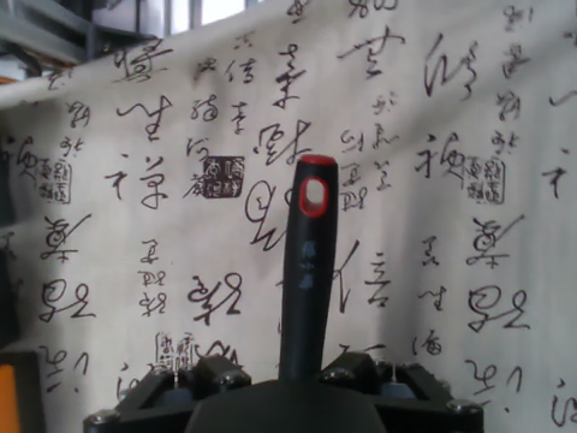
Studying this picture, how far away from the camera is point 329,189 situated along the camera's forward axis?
259 mm

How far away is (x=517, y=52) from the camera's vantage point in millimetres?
361

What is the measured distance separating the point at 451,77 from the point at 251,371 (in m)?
0.247

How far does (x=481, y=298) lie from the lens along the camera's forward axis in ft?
1.231

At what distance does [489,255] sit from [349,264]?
96 mm

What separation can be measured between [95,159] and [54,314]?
0.118 meters

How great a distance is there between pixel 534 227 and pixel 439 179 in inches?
2.81

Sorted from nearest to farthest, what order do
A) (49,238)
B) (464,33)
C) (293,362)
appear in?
(293,362)
(464,33)
(49,238)

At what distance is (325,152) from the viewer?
0.372m

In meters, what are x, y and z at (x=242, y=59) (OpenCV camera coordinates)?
(-0.032, -0.109, 0.375)

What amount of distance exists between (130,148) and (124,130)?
14 mm

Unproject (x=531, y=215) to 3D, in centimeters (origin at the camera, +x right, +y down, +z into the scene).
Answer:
(16.6, 0.0, 36.9)

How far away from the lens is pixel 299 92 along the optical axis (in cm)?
37.6

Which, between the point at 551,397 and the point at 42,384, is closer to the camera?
the point at 551,397

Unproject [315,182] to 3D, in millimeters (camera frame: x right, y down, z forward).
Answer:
(13, -16, 259)

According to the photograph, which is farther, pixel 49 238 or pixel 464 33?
pixel 49 238

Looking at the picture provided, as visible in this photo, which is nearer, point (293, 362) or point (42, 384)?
point (293, 362)

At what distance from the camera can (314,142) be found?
1.222 feet

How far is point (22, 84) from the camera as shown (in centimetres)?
35.3

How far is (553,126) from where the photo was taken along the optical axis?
36.5cm

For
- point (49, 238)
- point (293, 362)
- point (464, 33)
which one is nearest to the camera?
point (293, 362)

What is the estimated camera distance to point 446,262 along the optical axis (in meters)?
0.376

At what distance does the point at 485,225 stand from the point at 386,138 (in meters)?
0.090
